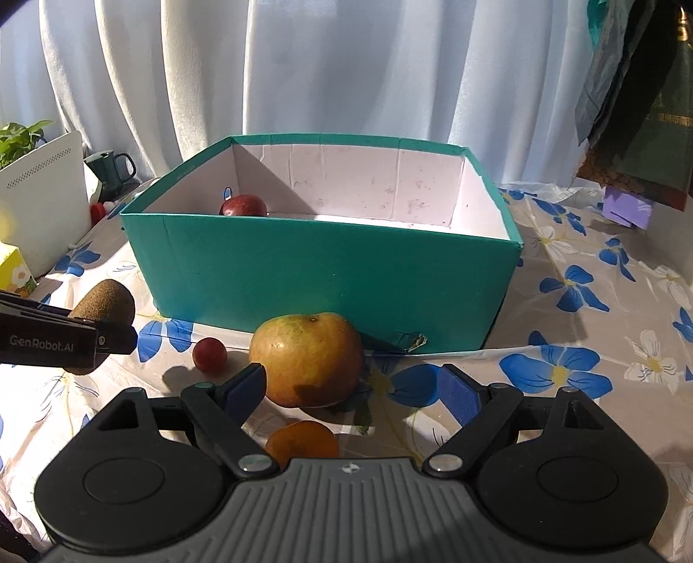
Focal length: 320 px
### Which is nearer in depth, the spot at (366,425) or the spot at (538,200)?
spot at (366,425)

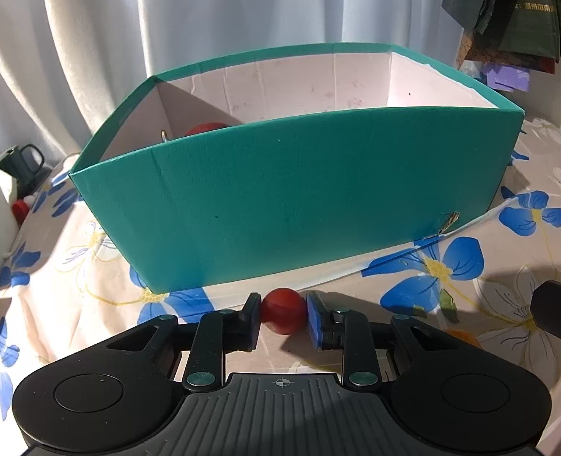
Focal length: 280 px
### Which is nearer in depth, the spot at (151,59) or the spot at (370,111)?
spot at (370,111)

